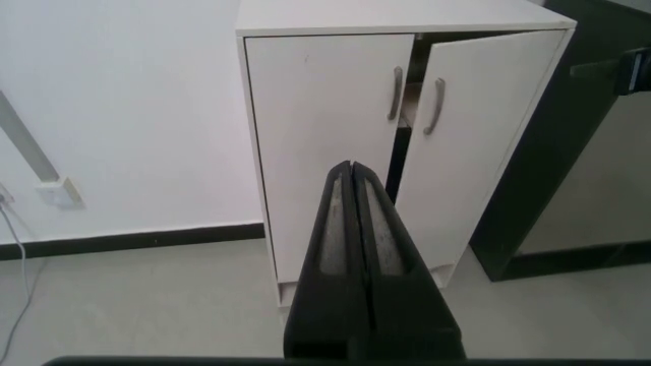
camera-to-point 594,251 distance (inches): 47
the cabinet at 326,122 observed depth (inches): 23
point 236,271 depth (from camera) (inches): 44
